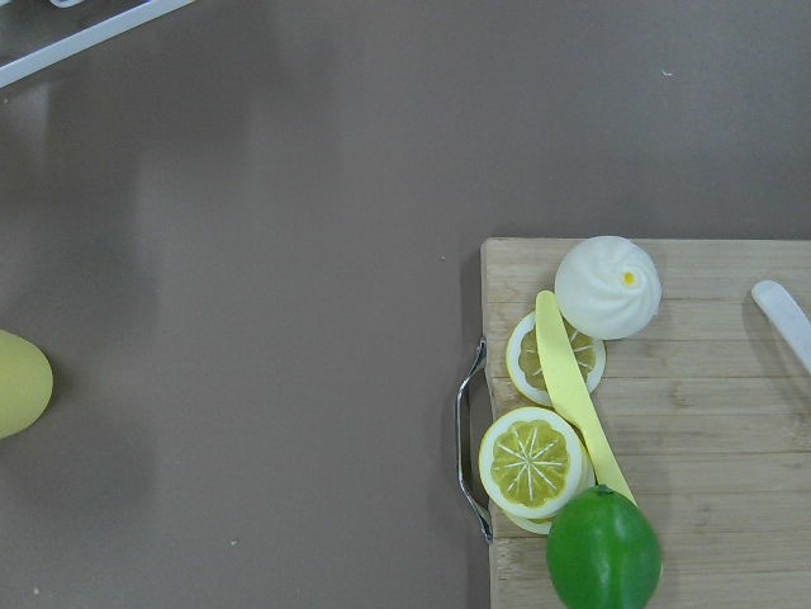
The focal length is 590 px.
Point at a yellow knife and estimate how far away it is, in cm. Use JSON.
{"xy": [567, 390], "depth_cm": 33.2}
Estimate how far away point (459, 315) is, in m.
0.36
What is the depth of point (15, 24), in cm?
36.6
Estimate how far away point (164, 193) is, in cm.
35.8
